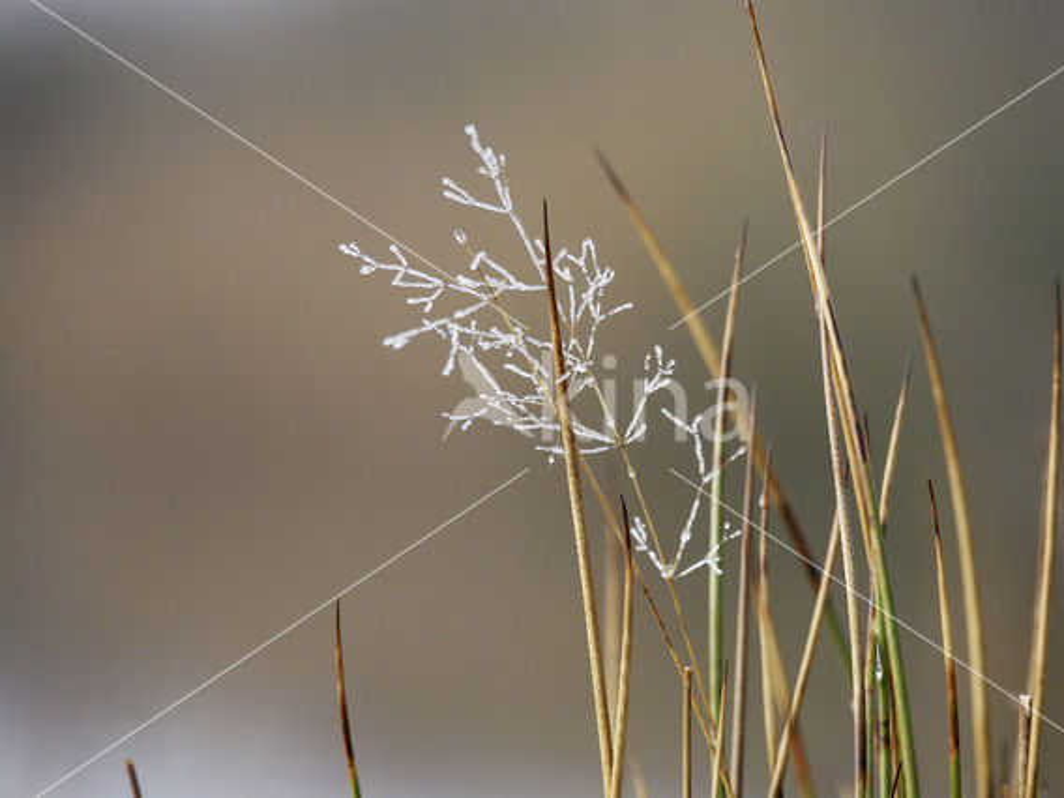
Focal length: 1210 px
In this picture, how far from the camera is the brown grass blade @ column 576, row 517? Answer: 219 millimetres
